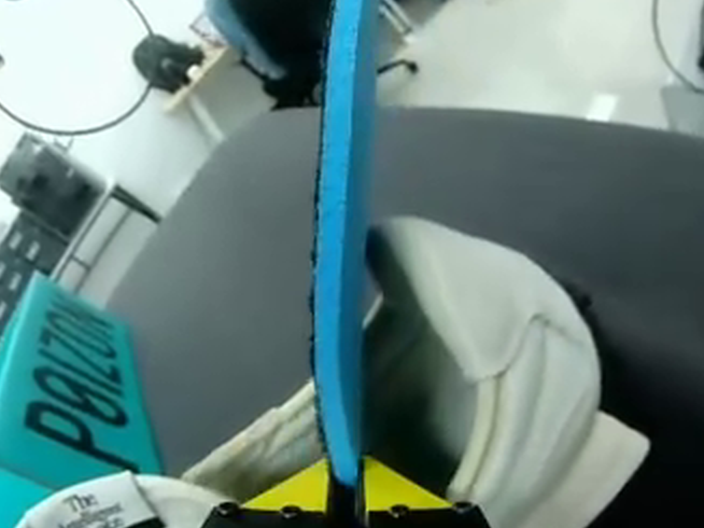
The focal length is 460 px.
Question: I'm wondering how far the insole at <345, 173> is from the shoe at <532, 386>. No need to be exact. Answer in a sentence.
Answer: It's about 7 cm.

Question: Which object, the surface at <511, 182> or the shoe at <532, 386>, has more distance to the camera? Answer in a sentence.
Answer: That's the surface at <511, 182>.

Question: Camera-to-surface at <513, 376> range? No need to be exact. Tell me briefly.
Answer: Estimated at 11 cm.

